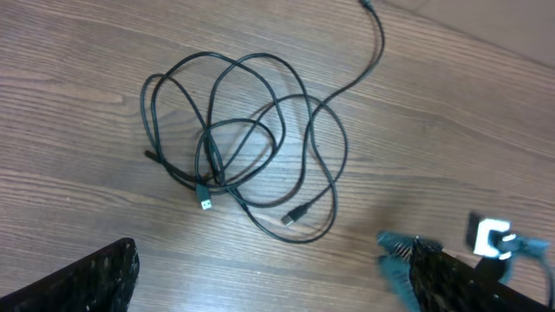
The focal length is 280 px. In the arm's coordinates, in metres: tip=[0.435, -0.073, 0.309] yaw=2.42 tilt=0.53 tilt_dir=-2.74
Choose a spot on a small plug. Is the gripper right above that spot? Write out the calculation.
Small plug: at (203, 193)
Where the gripper would land: (222, 183)
Gap right in the picture ≈ -0.026 m
Gap up in the picture ≈ -0.012 m
Picture right, in the arm's axes = (cos(yaw), sin(yaw)) = (cos(2.42), sin(2.42)) = (-0.751, 0.661)
Picture up, in the arm's axes = (-sin(yaw), cos(yaw)) = (-0.661, -0.751)
Move = gap right · picture right + gap up · picture up = -0.026 · (-0.751, 0.661) + (-0.012) · (-0.661, -0.751) = (0.027, -0.008) m
Goal = tip + move = (0.435, -0.073) + (0.027, -0.008) = (0.462, -0.081) m
Distance to move = √(0.027² + (-0.008)²) = 0.028 m
Lined up (within 0.02 m)? 0.028 ≥ 0.02, so no
